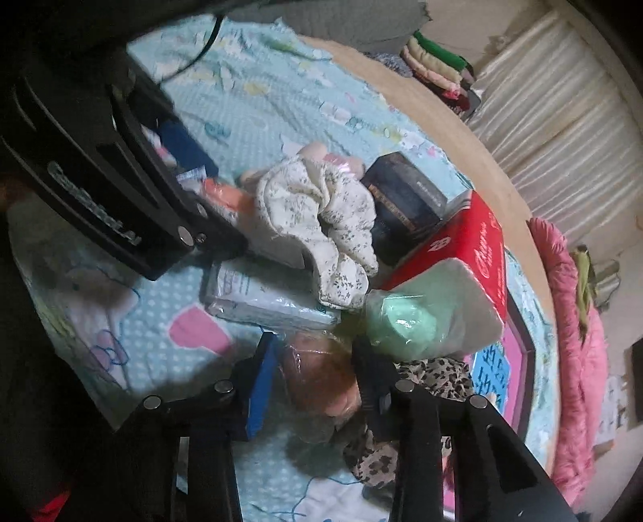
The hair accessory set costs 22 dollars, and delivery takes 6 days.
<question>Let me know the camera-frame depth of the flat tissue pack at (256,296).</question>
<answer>~0.127 m</answer>
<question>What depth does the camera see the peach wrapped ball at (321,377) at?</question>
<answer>~0.108 m</answer>
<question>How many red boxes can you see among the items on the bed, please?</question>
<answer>One</answer>
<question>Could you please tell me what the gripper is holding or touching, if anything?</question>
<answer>It seems to have a peach-coloured item in clear wrapping between its jaws, though it isn't clear whether it is gripping it.</answer>
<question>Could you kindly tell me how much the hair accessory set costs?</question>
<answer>22 dollars</answer>
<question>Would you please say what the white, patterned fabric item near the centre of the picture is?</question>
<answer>A scrunchie</answer>
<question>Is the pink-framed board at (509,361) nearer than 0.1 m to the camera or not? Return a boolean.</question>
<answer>false</answer>
